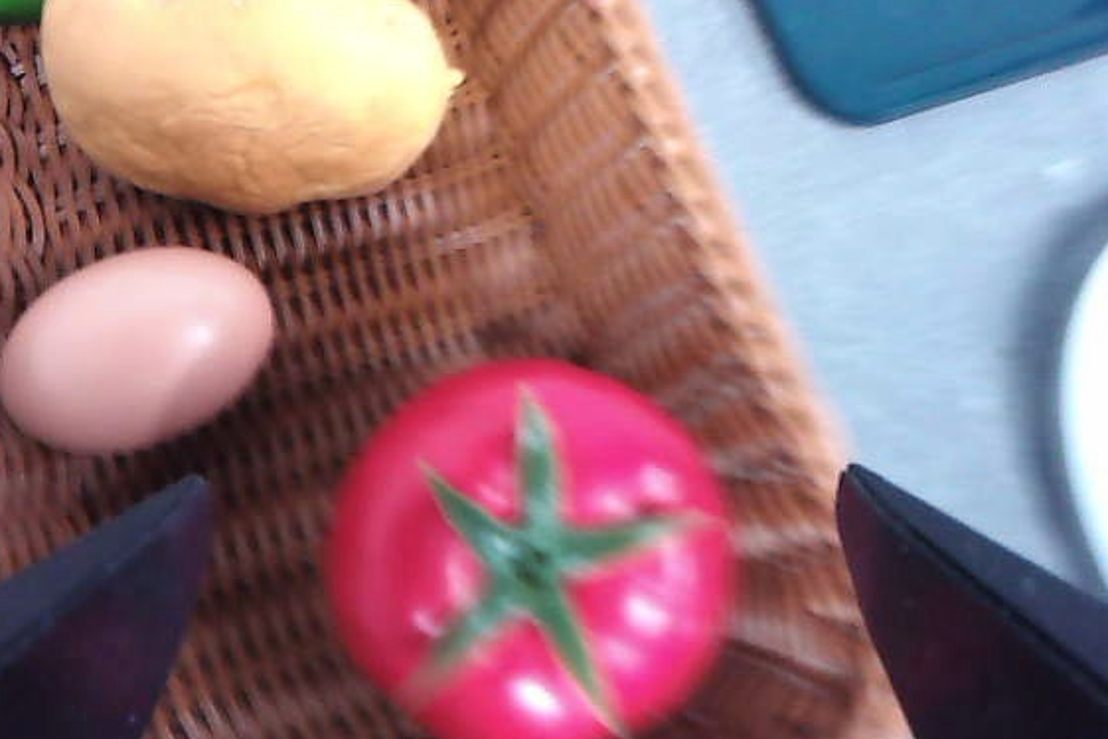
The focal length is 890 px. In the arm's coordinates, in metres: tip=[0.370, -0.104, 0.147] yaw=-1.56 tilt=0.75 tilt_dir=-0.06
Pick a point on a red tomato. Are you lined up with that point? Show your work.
Red tomato: pixel (532, 560)
Where the gripper would land if it went straight down: (519, 534)
Gap right in the picture ≈ 0.003 m
Gap up in the picture ≈ -0.004 m
Picture right, in the arm's axes = (cos(yaw), sin(yaw)) = (cos(-1.56), sin(-1.56)) = (0.011, -1.000)
Picture up, in the arm's axes = (-sin(yaw), cos(yaw)) = (1.000, 0.011)
Move = gap right * picture right + gap up * picture up = 0.003 * (0.011, -1.000) + (-0.004) * (1.000, 0.011) = (-0.004, -0.003) m
Goal = tip + move = (0.370, -0.104) + (-0.004, -0.003) = (0.366, -0.107) m
Length of the move = sqrt((-0.004)^2 + (-0.003)^2) = 0.005 m
Lined up (within 0.02 m)? 0.005 < 0.02, so yes
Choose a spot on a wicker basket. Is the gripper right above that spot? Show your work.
Wicker basket: pixel (631, 182)
Where the gripper would land if it went straight down: (519, 534)
Gap right in the picture ≈ 0.030 m
Gap up in the picture ≈ 0.088 m
Picture right, in the arm's axes = (cos(yaw), sin(yaw)) = (cos(-1.56), sin(-1.56)) = (0.011, -1.000)
Picture up, in the arm's axes = (-sin(yaw), cos(yaw)) = (1.000, 0.011)
Move = gap right * picture right + gap up * picture up = 0.030 * (0.011, -1.000) + 0.088 * (1.000, 0.011) = (0.088, -0.029) m
Goal = tip + move = (0.370, -0.104) + (0.088, -0.029) = (0.458, -0.133) m
Length of the move = sqrt(0.088^2 + (-0.029)^2) = 0.093 m
Lined up (within 0.02 m)? 0.093 >= 0.02, so no
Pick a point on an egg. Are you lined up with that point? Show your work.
Egg: pixel (137, 348)
Where the gripper would land if it went straight down: (519, 534)
Gap right in the picture ≈ -0.084 m
Gap up in the picture ≈ 0.043 m
Picture right, in the arm's axes = (cos(yaw), sin(yaw)) = (cos(-1.56), sin(-1.56)) = (0.011, -1.000)
Picture up, in the arm's axes = (-sin(yaw), cos(yaw)) = (1.000, 0.011)
Move = gap right * picture right + gap up * picture up = -0.084 * (0.011, -1.000) + 0.043 * (1.000, 0.011) = (0.042, 0.084) m
Goal = tip + move = (0.370, -0.104) + (0.042, 0.084) = (0.412, -0.020) m
Length of the move = sqrt(0.042^2 + 0.084^2) = 0.094 m
Lined up (within 0.02 m)? 0.094 >= 0.02, so no
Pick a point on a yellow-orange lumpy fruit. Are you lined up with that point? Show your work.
Yellow-orange lumpy fruit: pixel (243, 68)
Where the gripper would land if it went straight down: (519, 534)
Gap right in the picture ≈ -0.061 m
Gap up in the picture ≈ 0.102 m
Picture right, in the arm's axes = (cos(yaw), sin(yaw)) = (cos(-1.56), sin(-1.56)) = (0.011, -1.000)
Picture up, in the arm's axes = (-sin(yaw), cos(yaw)) = (1.000, 0.011)
Move = gap right * picture right + gap up * picture up = -0.061 * (0.011, -1.000) + 0.102 * (1.000, 0.011) = (0.101, 0.062) m
Goal = tip + move = (0.370, -0.104) + (0.101, 0.062) = (0.471, -0.042) m
Length of the move = sqrt(0.101^2 + 0.062^2) = 0.119 m
Lined up (within 0.02 m)? 0.119 >= 0.02, so no
